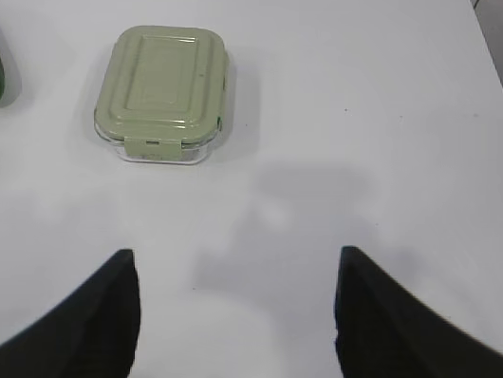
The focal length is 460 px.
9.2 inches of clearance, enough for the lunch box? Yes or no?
yes
